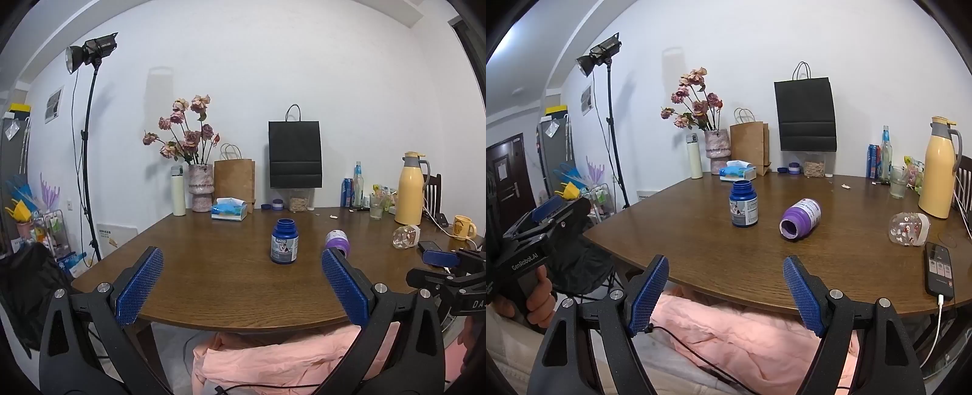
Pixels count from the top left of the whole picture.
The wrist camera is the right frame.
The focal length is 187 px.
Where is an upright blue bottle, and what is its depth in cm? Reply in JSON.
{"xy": [743, 202], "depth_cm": 39.7}
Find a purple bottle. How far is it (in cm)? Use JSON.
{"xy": [801, 218], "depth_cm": 32.5}
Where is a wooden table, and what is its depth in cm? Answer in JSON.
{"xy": [850, 273], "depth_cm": 23.6}
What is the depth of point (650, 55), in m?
0.943
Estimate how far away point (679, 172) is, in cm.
122.1
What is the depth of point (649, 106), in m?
1.124
